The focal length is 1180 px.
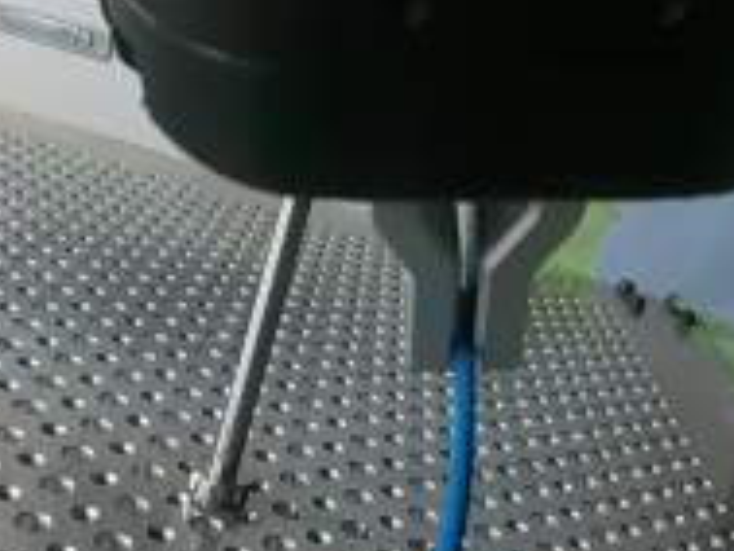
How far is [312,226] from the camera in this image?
2.100 feet

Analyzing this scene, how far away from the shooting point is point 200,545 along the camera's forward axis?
0.299m

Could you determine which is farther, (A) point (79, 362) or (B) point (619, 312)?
(B) point (619, 312)

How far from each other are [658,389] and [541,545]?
0.202 meters

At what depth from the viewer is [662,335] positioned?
632 mm

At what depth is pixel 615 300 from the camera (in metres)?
0.679

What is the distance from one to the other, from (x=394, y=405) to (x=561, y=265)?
322 millimetres

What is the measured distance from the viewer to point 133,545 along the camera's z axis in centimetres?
29.0

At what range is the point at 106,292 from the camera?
0.451 meters

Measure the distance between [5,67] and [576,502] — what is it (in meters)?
0.915

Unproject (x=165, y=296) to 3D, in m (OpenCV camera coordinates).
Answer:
(-0.080, 0.008, 0.466)

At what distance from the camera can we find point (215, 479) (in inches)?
12.59

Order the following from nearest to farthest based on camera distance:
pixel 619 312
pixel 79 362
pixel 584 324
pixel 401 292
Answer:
1. pixel 79 362
2. pixel 401 292
3. pixel 584 324
4. pixel 619 312

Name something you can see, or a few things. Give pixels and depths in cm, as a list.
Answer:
- thin metal post [250,374]: 31.4 cm

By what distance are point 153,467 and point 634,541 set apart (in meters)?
0.155

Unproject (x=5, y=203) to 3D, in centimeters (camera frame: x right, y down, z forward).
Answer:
(-15.9, -3.2, 52.1)

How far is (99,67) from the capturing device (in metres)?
1.151

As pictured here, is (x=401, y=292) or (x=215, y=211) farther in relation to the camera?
(x=215, y=211)
